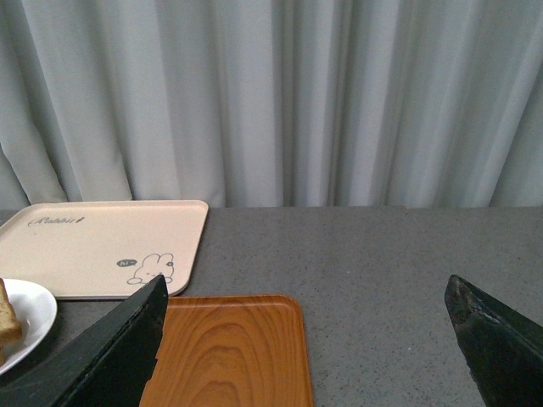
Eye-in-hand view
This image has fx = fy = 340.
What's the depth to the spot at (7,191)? Somewhere near 678 mm.
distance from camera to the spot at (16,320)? 396 mm from the camera.
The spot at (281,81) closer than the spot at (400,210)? yes
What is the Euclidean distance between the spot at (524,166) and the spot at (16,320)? About 891 mm apart.
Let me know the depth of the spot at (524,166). Its depth is about 679 mm.
